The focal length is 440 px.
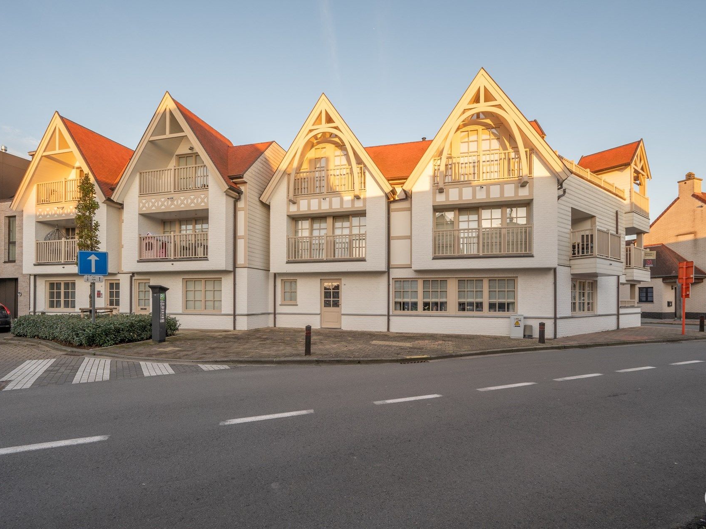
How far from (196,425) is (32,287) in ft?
70.6

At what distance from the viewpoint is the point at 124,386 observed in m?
8.27

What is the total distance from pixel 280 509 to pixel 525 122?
1641 cm

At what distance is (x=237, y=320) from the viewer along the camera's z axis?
61.3 ft

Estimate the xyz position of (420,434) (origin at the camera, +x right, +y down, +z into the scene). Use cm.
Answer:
(81, 203, 526)

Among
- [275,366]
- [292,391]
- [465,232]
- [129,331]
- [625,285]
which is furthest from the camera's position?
[625,285]

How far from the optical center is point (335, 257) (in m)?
18.7

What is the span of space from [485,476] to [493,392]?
3526 mm

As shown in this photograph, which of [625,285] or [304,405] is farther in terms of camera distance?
[625,285]

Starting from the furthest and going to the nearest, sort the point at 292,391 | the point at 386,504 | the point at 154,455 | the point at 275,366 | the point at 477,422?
the point at 275,366 > the point at 292,391 > the point at 477,422 > the point at 154,455 > the point at 386,504

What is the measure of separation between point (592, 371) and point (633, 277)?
46.2ft

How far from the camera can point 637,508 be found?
11.7 ft

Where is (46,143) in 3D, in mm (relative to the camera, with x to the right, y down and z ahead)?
(-14630, -5777, 21190)

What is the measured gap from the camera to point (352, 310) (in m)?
19.0

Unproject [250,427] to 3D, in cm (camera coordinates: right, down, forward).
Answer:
(-129, 205, 556)

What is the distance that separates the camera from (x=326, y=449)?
187 inches

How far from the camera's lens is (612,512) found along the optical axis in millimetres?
3493

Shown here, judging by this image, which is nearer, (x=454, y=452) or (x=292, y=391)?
(x=454, y=452)

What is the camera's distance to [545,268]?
1658 cm

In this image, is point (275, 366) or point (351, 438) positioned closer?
point (351, 438)

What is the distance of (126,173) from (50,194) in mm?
5331

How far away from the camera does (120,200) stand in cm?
2041

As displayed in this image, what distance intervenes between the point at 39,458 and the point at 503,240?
15.3 meters
